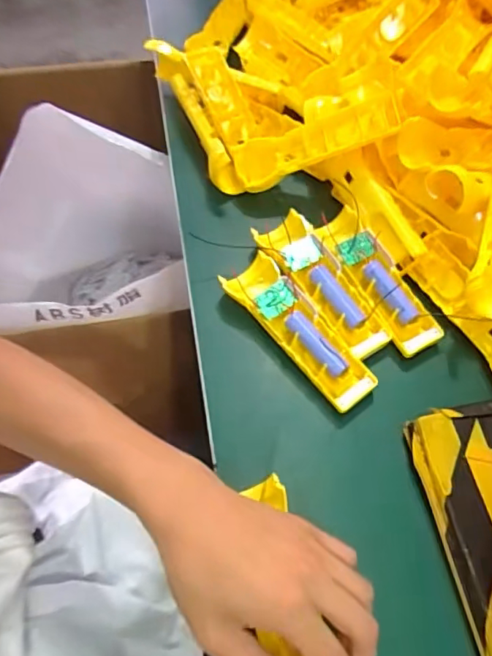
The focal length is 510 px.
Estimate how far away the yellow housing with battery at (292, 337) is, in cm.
44.1
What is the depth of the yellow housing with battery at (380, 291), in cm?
47.7
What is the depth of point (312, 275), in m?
0.454
